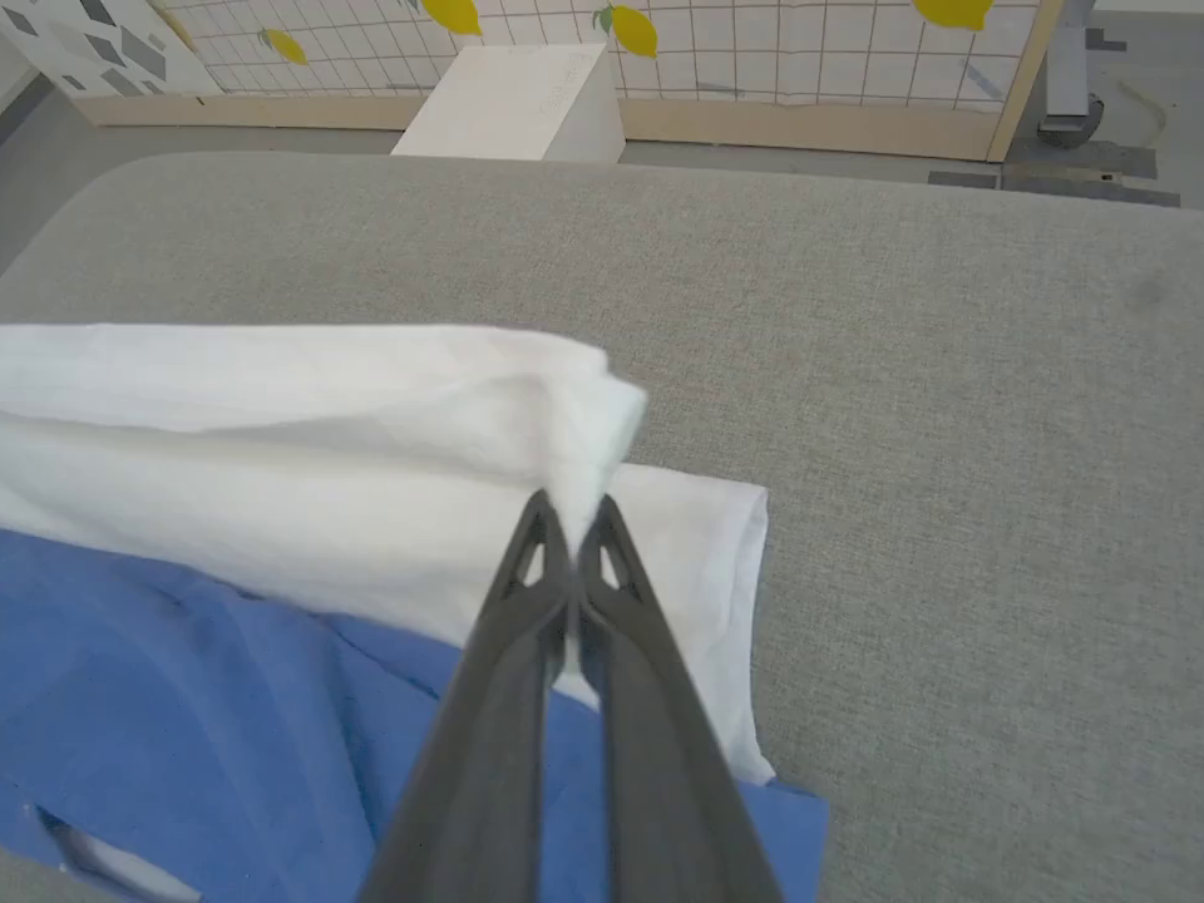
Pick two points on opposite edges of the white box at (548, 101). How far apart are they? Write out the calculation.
True size ≈ 25.2 cm
Edge pixels: (428, 98), (616, 103)
Size in the image = √((616 − 428)² + (103 − 98)²) = 188 px
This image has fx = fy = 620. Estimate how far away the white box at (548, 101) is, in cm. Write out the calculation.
Distance = focal length × true size ÷ size in the image = 620 × 25.2 ÷ 188 = 83.1 cm
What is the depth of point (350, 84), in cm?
101.8
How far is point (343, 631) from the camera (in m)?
0.211
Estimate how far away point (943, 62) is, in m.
0.636
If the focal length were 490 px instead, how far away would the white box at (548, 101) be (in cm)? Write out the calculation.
Distance = focal length × true size ÷ size in the image = 490 × 25.2 ÷ 188 = 65.7 cm
